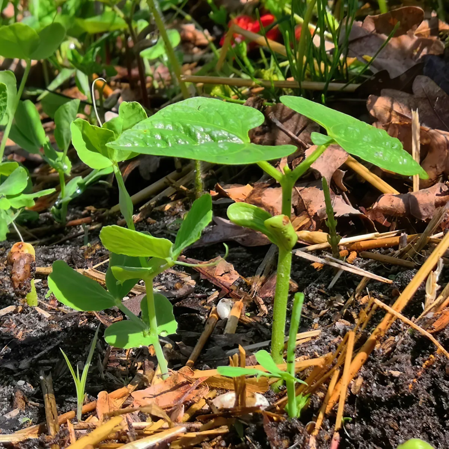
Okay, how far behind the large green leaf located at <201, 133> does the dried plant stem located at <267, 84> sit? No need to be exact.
198 mm.
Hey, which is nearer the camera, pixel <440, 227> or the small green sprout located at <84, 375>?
The small green sprout located at <84, 375>.
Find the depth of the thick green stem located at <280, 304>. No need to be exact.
267 mm.
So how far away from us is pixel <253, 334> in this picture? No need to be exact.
309 mm.
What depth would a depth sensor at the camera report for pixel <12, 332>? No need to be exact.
324 mm.
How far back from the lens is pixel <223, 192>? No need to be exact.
390 mm.
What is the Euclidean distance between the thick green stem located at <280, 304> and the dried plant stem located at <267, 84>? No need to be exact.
213 mm.
